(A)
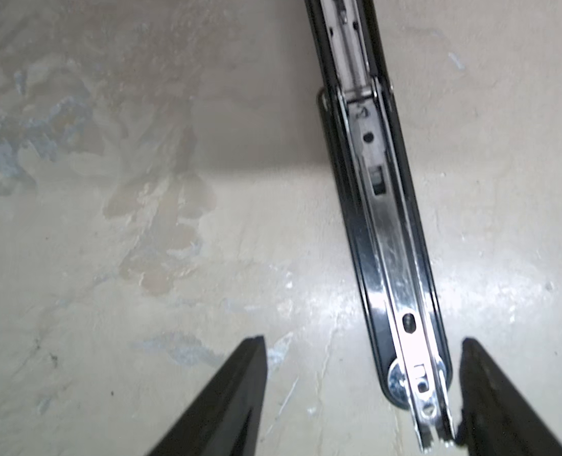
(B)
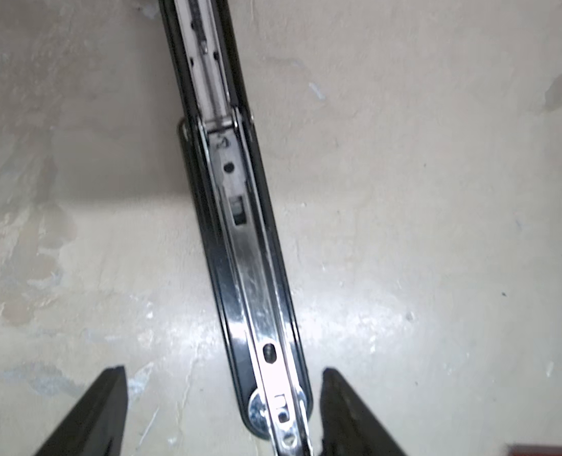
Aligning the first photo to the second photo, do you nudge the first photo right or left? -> Left
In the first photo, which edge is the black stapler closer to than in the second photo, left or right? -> Right
